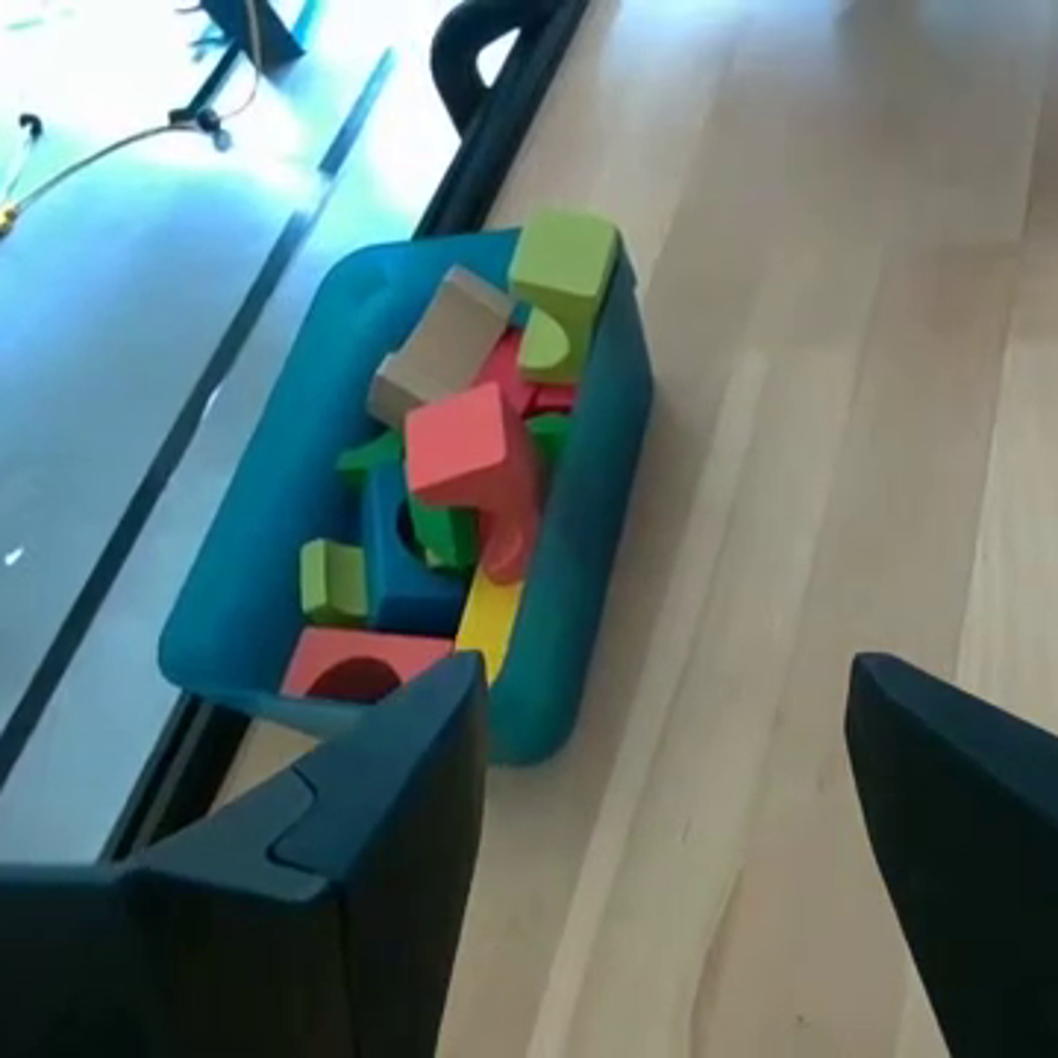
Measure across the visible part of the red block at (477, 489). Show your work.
Real size ≈ 2.9 cm
Edges: (441, 504), (536, 467)
Size in pixels = √((536 − 441)² + (504 − 467)²) = 102 px
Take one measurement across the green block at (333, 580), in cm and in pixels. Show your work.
Real size ≈ 3.0 cm
Edges: (333, 542), (333, 624)
Size in pixels = 624 − 542 = 82 px
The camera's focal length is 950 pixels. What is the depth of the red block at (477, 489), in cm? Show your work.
Distance from the camera = focal length × real size ÷ size in pixels = 950 × 2.9 ÷ 102 = 27.0 cm
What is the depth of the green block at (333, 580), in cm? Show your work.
Distance from the camera = focal length × real size ÷ size in pixels = 950 × 3.0 ÷ 82 = 34.8 cm
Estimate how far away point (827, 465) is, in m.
0.327
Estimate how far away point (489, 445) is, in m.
0.261
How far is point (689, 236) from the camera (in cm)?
40.8
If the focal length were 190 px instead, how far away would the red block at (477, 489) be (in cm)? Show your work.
Distance from the camera = focal length × real size ÷ size in pixels = 190 × 2.9 ÷ 102 = 5.4 cm
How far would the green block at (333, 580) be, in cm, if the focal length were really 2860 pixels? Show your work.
Distance from the camera = focal length × real size ÷ size in pixels = 2860 × 3.0 ÷ 82 = 104.6 cm
